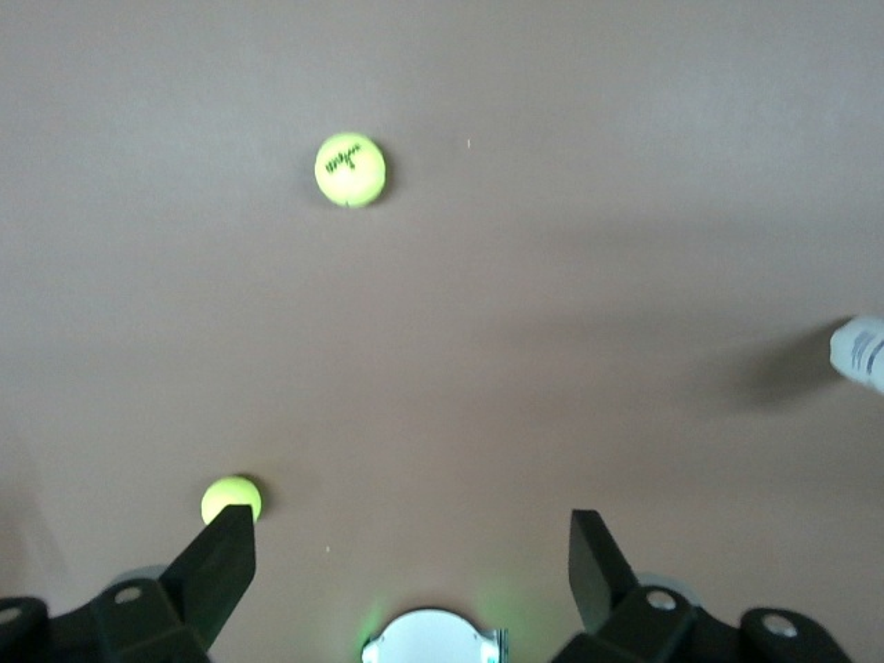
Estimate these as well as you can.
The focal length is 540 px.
gripper aperture needed for the tennis ball near (351, 169) (inches)? Tell me briefly.
Roughly 2.6 in.
